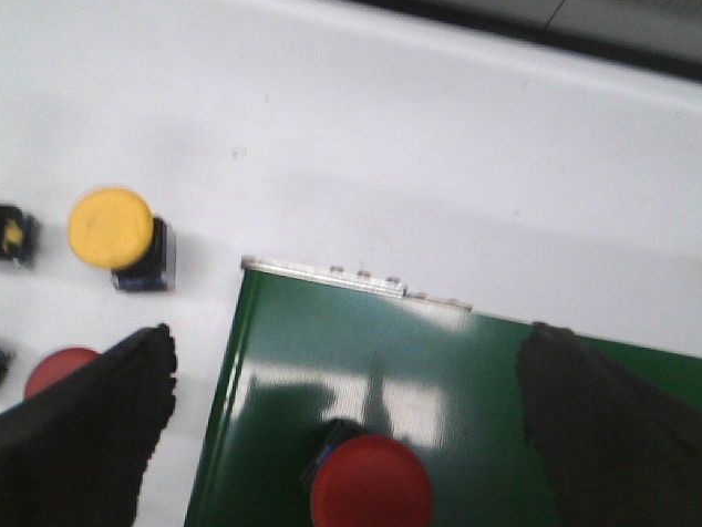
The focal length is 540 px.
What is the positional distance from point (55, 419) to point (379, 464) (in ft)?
0.43

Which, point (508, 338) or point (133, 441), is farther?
point (508, 338)

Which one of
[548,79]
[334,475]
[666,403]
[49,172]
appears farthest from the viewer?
[548,79]

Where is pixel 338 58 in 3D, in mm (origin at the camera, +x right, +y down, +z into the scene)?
(-9, -138, 360)

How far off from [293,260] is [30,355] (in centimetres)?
15.2

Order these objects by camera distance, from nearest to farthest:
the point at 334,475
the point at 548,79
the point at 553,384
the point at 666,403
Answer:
the point at 666,403, the point at 553,384, the point at 334,475, the point at 548,79

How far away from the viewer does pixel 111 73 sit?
1.129 ft

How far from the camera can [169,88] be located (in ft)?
1.13

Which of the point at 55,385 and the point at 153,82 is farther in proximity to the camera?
the point at 153,82

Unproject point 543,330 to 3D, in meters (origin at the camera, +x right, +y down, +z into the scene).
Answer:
(0.041, 0.014, 0.116)

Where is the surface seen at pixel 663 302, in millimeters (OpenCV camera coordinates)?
(195, 24, 342)

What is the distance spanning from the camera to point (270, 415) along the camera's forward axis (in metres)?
0.24

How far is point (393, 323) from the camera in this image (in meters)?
0.26

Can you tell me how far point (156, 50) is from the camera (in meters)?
0.35

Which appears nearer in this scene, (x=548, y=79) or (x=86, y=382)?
(x=86, y=382)

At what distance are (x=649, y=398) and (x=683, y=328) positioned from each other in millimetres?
300

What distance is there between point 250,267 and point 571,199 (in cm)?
21.9

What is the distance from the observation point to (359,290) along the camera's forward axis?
0.841ft

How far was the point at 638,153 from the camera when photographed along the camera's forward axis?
0.36 meters

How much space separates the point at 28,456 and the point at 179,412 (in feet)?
0.79

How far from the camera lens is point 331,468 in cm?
19.0

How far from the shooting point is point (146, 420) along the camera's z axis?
10.8 cm

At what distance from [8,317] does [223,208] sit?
0.13 metres
